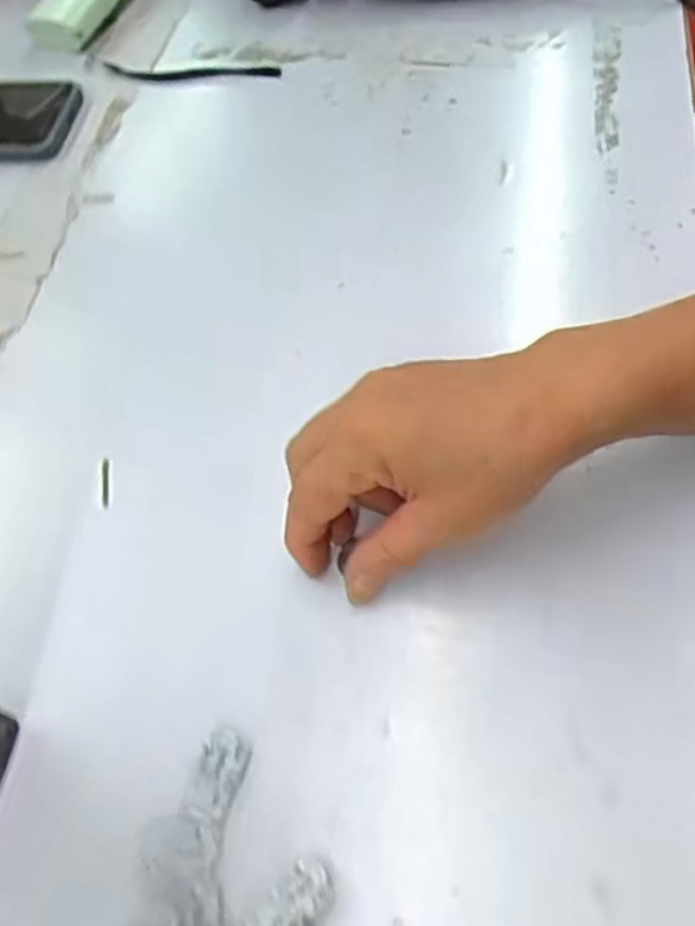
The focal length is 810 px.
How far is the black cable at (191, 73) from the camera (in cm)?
55.1
